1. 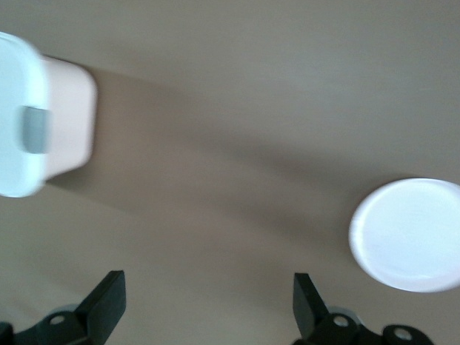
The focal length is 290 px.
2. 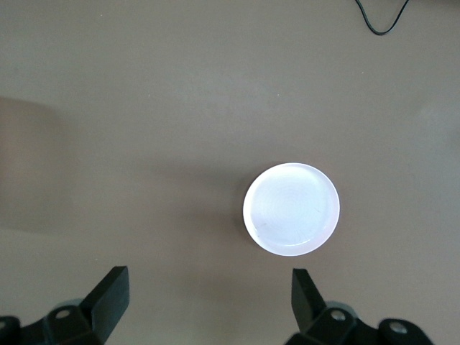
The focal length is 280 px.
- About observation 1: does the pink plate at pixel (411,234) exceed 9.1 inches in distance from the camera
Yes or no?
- Yes
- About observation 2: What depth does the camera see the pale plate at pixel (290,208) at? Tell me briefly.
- It's roughly 21.4 inches from the lens.
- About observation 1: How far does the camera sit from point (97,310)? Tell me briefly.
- Somewhere near 4.6 inches.
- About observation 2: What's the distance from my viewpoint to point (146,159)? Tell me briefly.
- About 21.2 inches from the camera.
